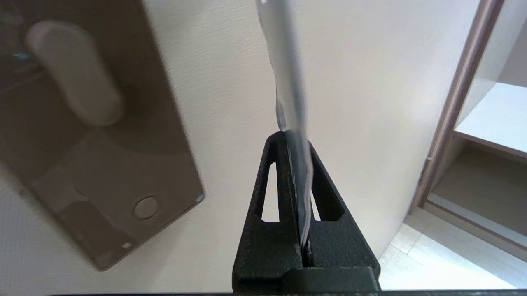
The door handle located at (74,74) has a width of 2.4 cm.
